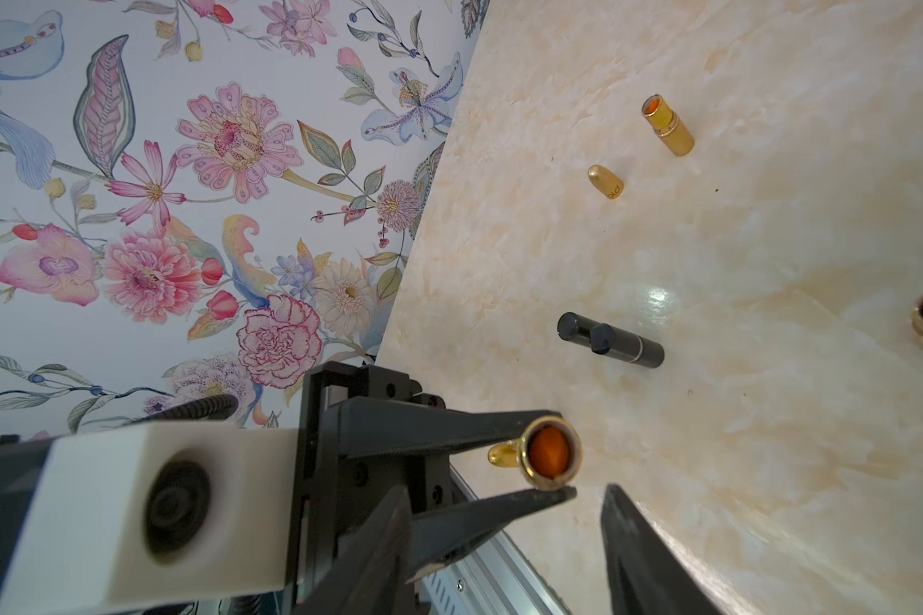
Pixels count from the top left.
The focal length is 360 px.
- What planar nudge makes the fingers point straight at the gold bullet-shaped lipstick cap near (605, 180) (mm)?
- Roughly 90 mm to the right and 33 mm up.
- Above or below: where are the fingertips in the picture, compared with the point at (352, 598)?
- The fingertips appear above the point at (352, 598) in the picture.
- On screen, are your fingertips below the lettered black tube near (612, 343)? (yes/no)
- Yes.
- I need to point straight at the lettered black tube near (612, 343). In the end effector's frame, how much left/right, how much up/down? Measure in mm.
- In the gripper's frame, pointing the fingers straight at the lettered black tube near (612, 343) calls for a shift of 69 mm to the right and 40 mm down.
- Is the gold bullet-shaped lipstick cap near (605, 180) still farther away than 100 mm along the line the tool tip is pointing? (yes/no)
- Yes.
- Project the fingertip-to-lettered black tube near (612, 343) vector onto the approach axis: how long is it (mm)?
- Estimated 141 mm.
